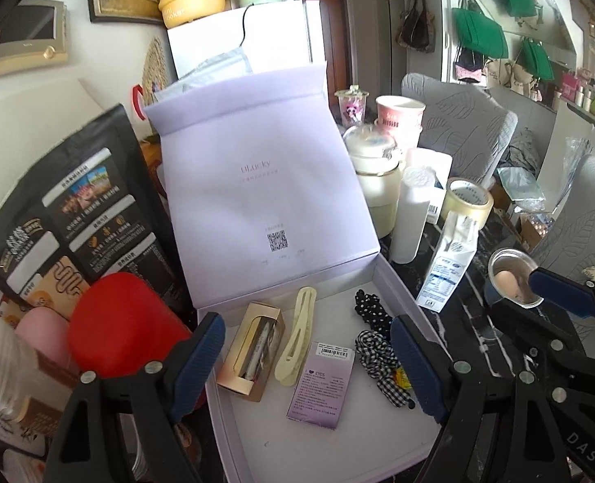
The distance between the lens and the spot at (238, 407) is 9 inches.
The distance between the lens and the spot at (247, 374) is 8 inches.
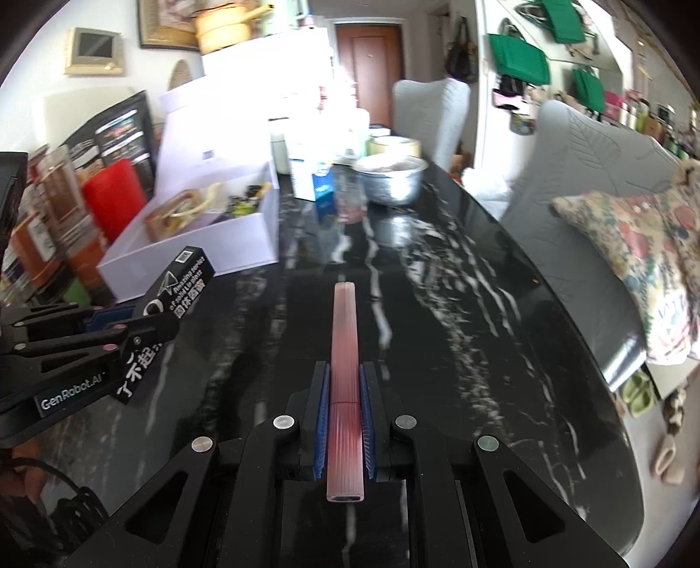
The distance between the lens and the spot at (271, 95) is 16 inches.
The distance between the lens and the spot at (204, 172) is 15 inches.
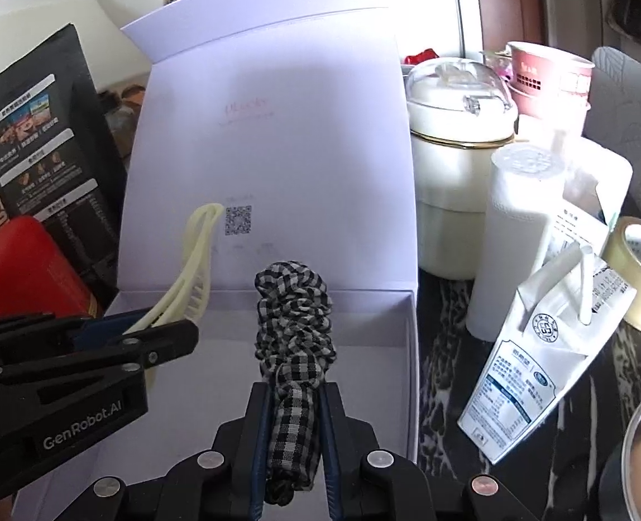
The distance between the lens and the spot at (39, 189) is 8 inches.
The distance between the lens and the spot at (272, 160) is 9 inches.
